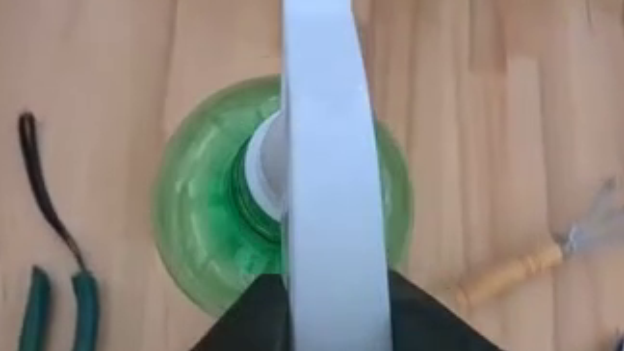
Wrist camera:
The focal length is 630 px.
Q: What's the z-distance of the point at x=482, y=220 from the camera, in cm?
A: 41.4 cm
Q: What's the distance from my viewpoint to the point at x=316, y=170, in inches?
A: 3.7 in
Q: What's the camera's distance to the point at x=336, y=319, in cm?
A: 8.3 cm
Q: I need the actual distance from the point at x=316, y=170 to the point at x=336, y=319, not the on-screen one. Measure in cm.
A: 2.3 cm
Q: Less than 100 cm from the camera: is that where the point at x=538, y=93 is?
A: yes
